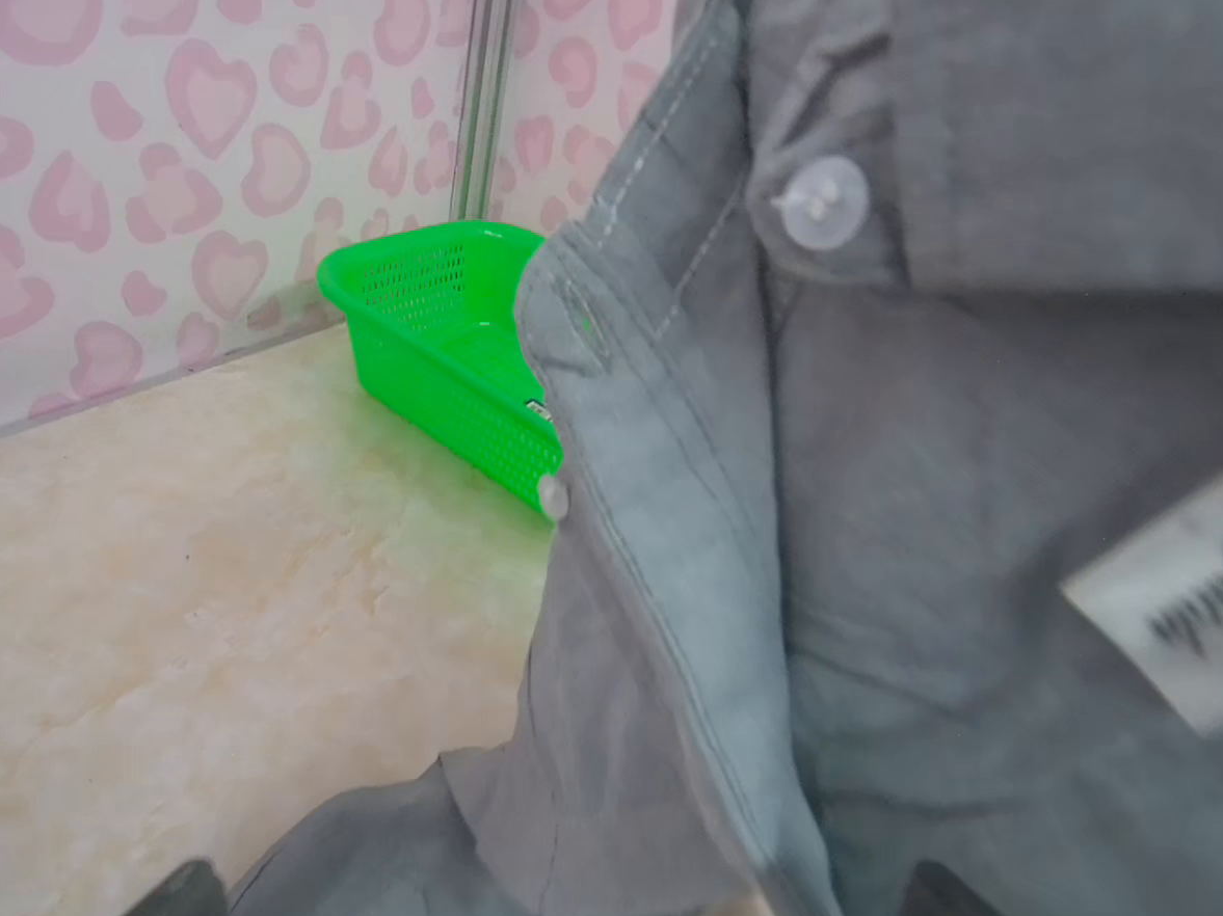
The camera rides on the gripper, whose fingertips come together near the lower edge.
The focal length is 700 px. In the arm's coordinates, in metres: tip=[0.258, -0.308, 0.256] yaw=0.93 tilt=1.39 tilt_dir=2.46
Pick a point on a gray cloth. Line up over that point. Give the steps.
Gray cloth: pixel (1200, 117)
Spot straight below the gripper: below the picture
Gap right in the picture ≈ 0.053 m
Gap up in the picture ≈ 0.039 m
Picture right, in the arm's axes = (cos(yaw), sin(yaw)) = (cos(0.93), sin(0.93)) = (0.598, 0.802)
Picture up, in the arm's axes = (-sin(yaw), cos(yaw)) = (-0.802, 0.598)
Move = gap right × picture right + gap up × picture up = 0.053 × (0.598, 0.802) + 0.039 × (-0.802, 0.598) = (0.000, 0.066) m
New position = tip + move = (0.258, -0.308) + (0.000, 0.066) = (0.258, -0.242) m
Length of the move = √(0.000² + 0.066²) = 0.066 m
Lined up before moving (within 0.02 m)? 0.066 ≥ 0.02, so no
